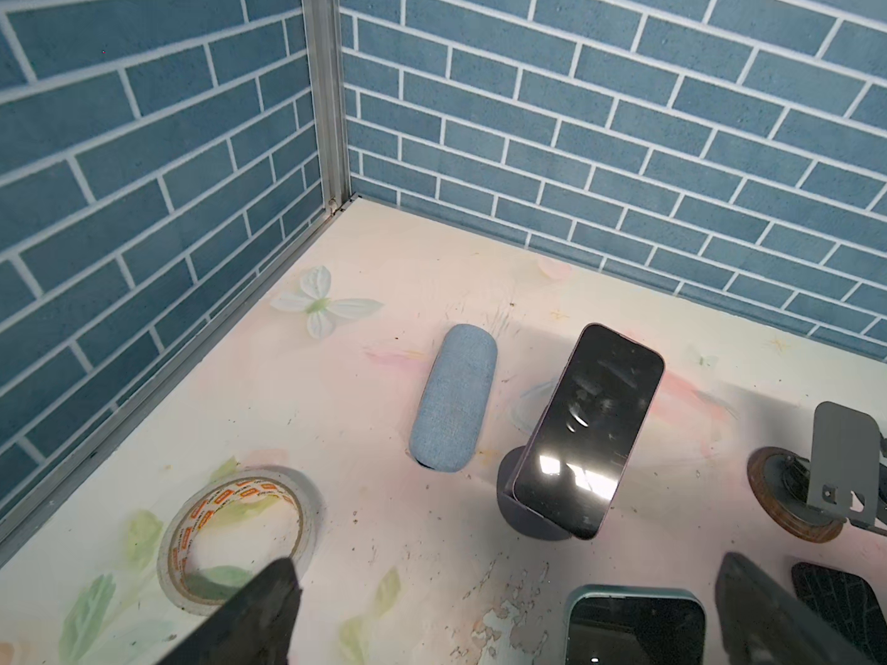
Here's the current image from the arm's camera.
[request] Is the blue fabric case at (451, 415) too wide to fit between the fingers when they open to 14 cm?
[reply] No
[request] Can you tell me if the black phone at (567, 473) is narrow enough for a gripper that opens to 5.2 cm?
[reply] No
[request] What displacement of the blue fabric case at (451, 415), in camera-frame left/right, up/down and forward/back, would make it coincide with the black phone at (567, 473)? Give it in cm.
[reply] right 9.6, down 2.9, back 6.1
